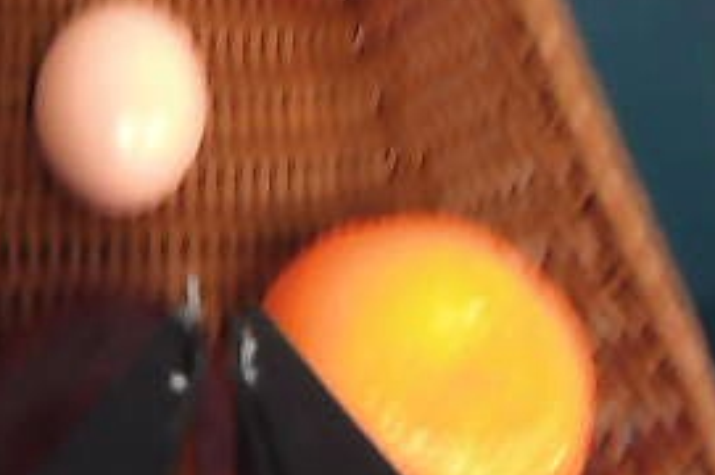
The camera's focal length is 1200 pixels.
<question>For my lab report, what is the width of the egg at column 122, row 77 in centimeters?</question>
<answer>4.4 centimetres</answer>
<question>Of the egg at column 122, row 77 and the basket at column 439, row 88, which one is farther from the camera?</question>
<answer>the basket</answer>
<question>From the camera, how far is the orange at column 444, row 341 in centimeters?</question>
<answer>25.5 centimetres</answer>
